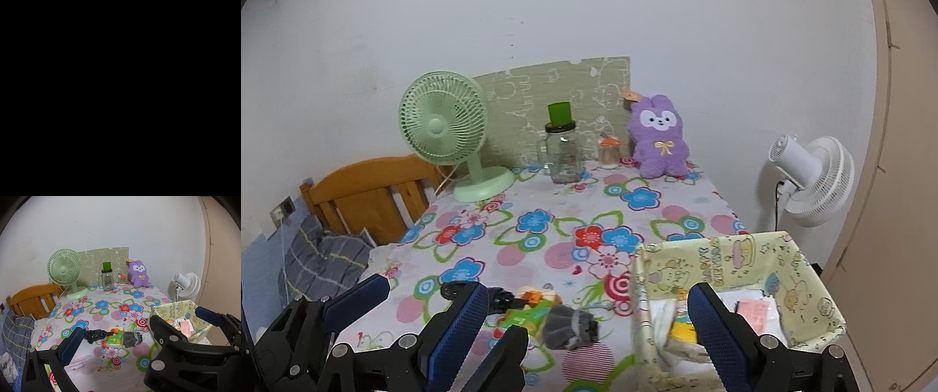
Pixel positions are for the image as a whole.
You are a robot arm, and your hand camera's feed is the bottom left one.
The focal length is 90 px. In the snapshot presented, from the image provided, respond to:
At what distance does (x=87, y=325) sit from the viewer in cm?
36.0

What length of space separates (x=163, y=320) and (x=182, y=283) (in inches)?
31.39

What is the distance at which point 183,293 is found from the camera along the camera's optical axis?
712 mm

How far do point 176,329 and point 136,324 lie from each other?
0.300 metres

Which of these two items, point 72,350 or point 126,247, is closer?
point 72,350

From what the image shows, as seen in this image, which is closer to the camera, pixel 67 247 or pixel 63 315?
pixel 63 315

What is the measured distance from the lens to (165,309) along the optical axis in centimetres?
29.4

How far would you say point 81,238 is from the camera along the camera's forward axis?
506 mm

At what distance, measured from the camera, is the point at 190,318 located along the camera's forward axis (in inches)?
11.82

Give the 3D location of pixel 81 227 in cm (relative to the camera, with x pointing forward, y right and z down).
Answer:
(45.7, -28.4, -52.7)

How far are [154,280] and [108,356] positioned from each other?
762mm

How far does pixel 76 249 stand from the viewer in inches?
21.37

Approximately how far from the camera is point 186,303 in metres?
0.309

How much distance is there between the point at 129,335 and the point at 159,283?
2.382ft

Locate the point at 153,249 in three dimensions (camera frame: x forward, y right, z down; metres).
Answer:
(0.659, 0.264, -0.433)

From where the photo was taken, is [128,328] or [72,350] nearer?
[72,350]

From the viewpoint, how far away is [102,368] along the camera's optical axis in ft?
0.691
